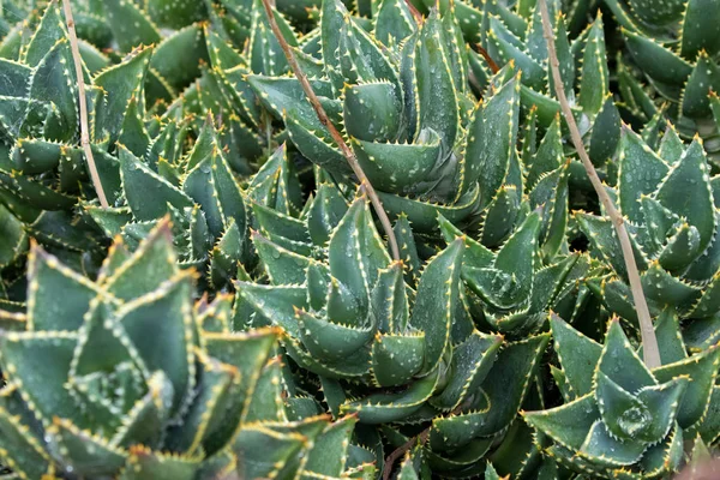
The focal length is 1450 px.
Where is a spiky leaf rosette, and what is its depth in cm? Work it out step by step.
Location: (388, 330)
Edges: (253, 210), (505, 429)
Apparent size = √((505 − 253)² + (429 − 210)²) = 334 px
Actual size ≈ 24.0 cm
Depth = focal length × actual size / apparent size = 1450 × 24.0 / 334 = 104.2 cm
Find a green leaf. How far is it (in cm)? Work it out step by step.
Location: (163, 333)
Edges: (155, 291), (177, 411)
Apparent size = √((177 − 155)² + (411 − 291)²) = 122 px
Actual size ≈ 6.4 cm
Depth = focal length × actual size / apparent size = 1450 × 6.4 / 122 = 76.1 cm
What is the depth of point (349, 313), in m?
1.008
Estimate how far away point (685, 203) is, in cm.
104.5
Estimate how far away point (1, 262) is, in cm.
130.9
